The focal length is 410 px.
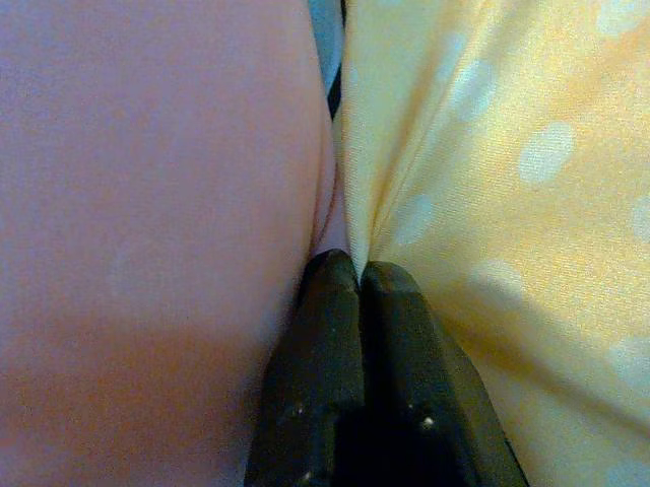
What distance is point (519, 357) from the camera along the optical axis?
3.39 inches

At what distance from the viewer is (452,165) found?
97mm

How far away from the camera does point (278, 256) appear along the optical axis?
0.269 ft

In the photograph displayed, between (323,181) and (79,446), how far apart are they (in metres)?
0.065

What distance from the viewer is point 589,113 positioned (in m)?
0.089

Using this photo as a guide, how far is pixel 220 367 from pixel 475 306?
0.182ft

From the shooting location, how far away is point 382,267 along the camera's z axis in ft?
0.276

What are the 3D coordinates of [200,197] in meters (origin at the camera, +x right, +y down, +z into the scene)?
(-0.023, -0.008, 0.075)

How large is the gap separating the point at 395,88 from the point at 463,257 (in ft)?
0.140

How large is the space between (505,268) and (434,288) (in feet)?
0.052

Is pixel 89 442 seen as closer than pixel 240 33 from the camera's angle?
Yes

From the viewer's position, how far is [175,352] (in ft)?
0.218

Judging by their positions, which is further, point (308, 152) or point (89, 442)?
point (308, 152)

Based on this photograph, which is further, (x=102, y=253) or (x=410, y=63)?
(x=410, y=63)

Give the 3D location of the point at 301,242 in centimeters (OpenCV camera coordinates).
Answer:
(-0.5, 0.1, 8.7)

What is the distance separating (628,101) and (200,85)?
0.285ft

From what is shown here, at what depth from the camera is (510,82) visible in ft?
0.313

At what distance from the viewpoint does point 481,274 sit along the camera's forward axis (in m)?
0.090

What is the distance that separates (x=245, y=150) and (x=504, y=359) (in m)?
0.070

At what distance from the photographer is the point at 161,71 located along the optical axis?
73 millimetres

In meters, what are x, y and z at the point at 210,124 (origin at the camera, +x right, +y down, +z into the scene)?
(-0.022, -0.022, 0.077)
